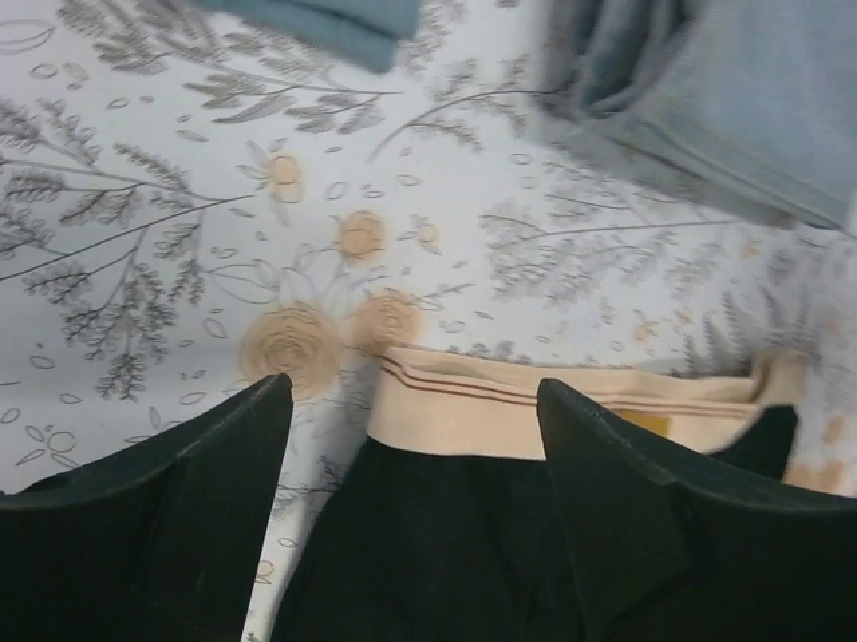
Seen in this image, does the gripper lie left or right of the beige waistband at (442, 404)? left
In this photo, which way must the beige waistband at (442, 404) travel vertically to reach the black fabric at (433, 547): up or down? down
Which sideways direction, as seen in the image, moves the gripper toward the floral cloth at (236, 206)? left
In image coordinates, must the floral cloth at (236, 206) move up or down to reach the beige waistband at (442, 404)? down
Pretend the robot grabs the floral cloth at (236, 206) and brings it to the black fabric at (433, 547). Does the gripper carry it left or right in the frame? right
